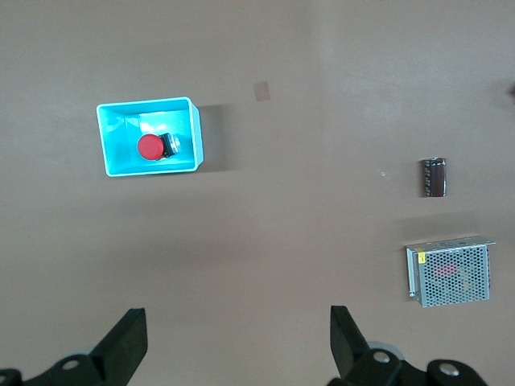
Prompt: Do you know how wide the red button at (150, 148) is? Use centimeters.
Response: 3.9 centimeters wide.

